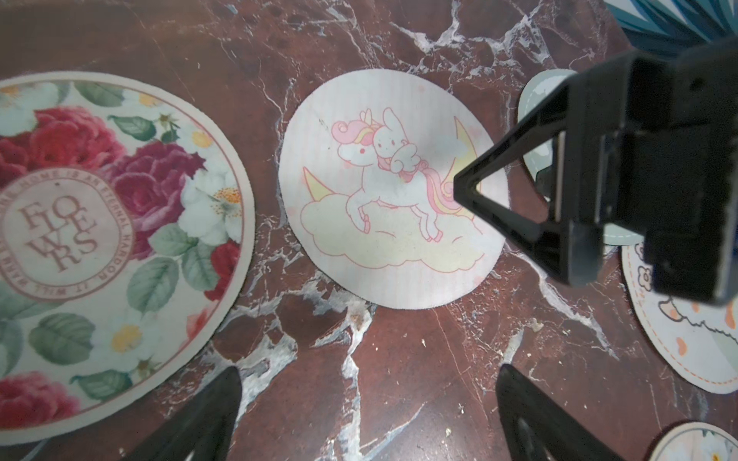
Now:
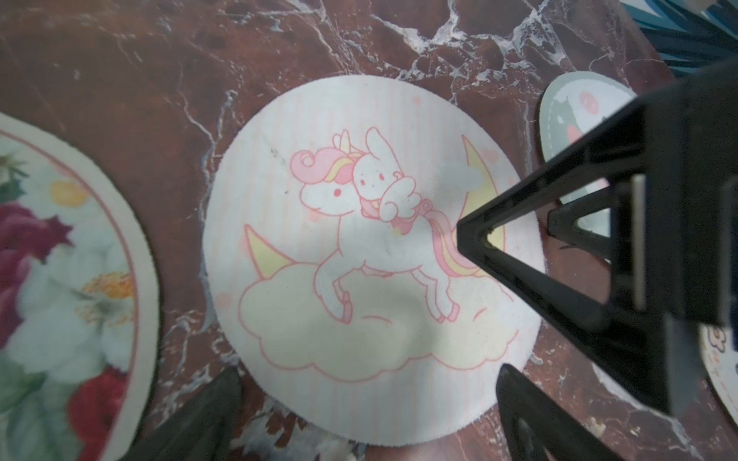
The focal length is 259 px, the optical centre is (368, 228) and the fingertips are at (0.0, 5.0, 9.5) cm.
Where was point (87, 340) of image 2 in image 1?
[218, 224]
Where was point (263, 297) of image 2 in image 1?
[314, 211]
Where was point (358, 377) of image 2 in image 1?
[372, 266]
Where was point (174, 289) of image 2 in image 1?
[262, 202]
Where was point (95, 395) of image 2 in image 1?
[224, 253]
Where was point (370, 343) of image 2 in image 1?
[381, 247]
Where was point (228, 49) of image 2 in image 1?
[289, 49]
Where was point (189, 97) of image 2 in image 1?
[266, 82]
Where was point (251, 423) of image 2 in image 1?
[308, 283]
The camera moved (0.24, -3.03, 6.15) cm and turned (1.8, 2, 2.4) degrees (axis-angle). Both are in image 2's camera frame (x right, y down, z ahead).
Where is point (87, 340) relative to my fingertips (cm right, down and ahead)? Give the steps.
In image 1: (218, 224)
Lens distortion: small
Without the rotation = (218, 224) rotated by (-1.8, -2, -2.4) degrees = (206, 239)
Shift in x = 206 − 87 = 119 px
Pixels from centre = 206 − 368 = -162 px
Depth = (focal length × move right − pixels from centre × move ahead) / shift = (259 × 0.24 − (-162) × 6.15) / 119 = (62.16 − (-996.3)) / 119 = 1058.46 / 119 = 8.9 cm
Right of the camera ≈ -9.7 cm
Down from the camera ≈ 3.6 cm
From the fingertips = (right, down, depth) − fingertips = (-9.7, 3.6, 8.9) − (0.0, 5.0, 9.5) = (-9.7, -1.4, -0.6) cm
Between the fingers? no
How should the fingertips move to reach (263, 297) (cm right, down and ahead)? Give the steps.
In image 1: (314, 211)
Lens distortion: small
Without the rotation = (314, 211) rotated by (-1.8, -2, -2.4) degrees = (304, 222)
Shift in y = 222 − 297 = -75 px
Pixels from centre = 222 − 228 = -6 px
Depth = (focal length × move down − pixels from centre × move ahead) / shift = (259 × (-3.03) − (-6) × 6.15) / (-75) = (-784.77 − (-36.9)) / (-75) = -747.87 / (-75) = 10.0 cm
Right of the camera ≈ -4.0 cm
Down from the camera ≈ 2.5 cm
From the fingertips = (right, down, depth) − fingertips = (-4.0, 2.5, 10.0) − (0.0, 5.0, 9.5) = (-4.0, -2.5, 0.5) cm
Between the fingers? no
